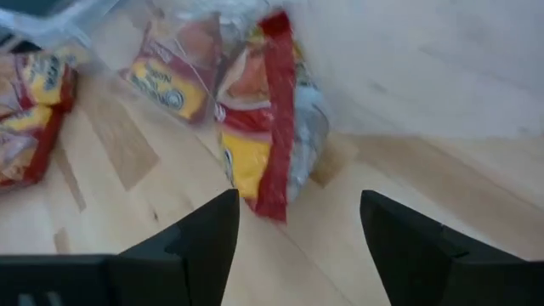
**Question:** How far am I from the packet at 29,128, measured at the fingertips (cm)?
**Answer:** 39.7 centimeters

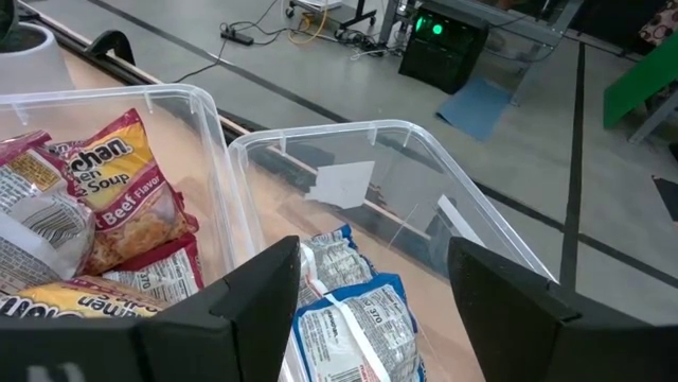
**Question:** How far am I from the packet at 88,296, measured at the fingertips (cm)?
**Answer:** 18.7 centimeters

